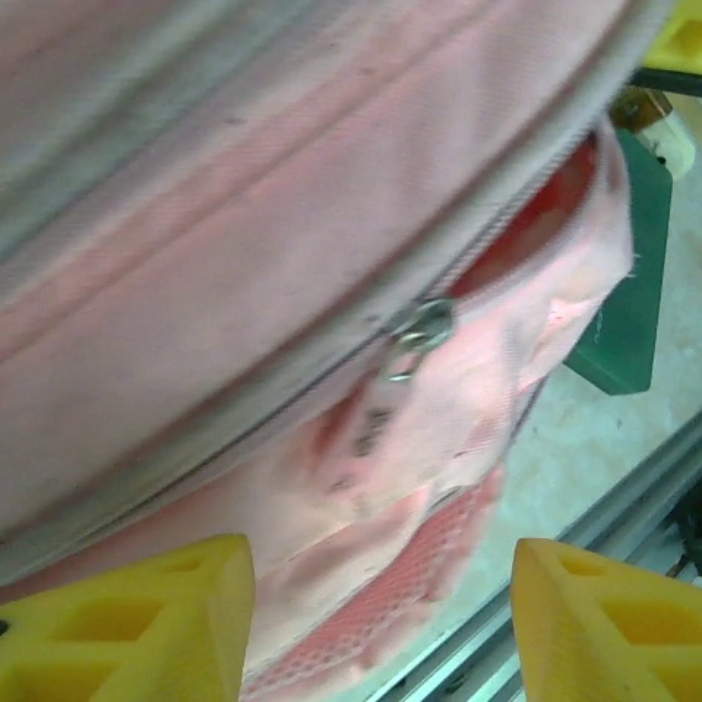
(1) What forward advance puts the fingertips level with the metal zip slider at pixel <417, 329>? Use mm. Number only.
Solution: 17
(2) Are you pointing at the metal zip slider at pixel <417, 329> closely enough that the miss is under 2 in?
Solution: yes
